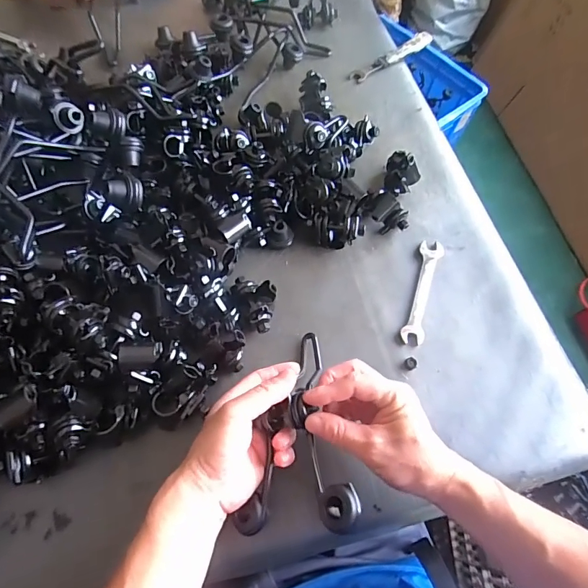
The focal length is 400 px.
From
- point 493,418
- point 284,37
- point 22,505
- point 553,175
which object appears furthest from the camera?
point 553,175

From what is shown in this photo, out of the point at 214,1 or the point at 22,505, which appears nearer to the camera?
the point at 22,505

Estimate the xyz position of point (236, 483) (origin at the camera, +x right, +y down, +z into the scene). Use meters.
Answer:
(-0.047, 0.156, 0.333)

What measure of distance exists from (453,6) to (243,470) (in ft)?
6.522

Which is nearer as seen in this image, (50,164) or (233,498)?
(233,498)

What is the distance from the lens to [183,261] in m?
0.455

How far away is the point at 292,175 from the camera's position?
52.4 centimetres

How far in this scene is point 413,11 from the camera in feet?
6.221

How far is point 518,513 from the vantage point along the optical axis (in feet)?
1.013

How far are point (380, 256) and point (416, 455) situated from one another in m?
0.262

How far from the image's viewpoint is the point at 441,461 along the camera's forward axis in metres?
0.328

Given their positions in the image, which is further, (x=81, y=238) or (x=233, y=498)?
(x=81, y=238)

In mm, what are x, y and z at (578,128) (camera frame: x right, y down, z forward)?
(1006, -585, 1432)

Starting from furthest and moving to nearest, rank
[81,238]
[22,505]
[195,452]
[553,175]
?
[553,175]
[81,238]
[22,505]
[195,452]

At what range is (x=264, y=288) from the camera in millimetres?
452

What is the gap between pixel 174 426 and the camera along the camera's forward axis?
1.351 ft

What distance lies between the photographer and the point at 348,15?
72.8 centimetres

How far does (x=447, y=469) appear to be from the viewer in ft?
1.062

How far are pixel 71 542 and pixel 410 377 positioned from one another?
0.366m

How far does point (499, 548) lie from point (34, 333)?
44.3cm

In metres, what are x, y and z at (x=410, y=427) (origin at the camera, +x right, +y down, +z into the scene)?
(0.094, 0.108, 0.326)

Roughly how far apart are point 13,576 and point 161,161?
0.463 meters
